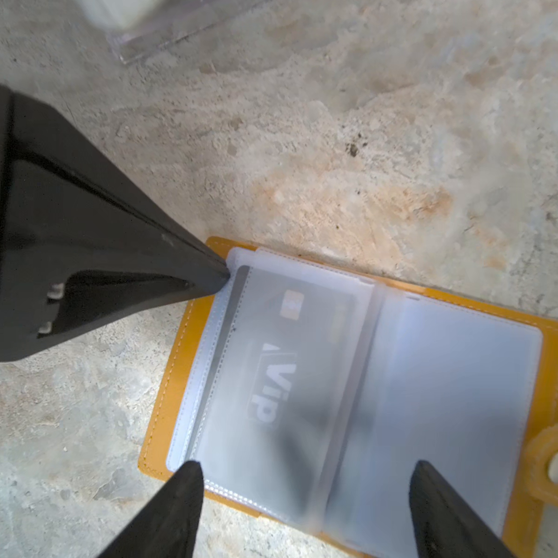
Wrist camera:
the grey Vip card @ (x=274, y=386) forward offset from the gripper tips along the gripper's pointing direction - 4.0 centimeters.
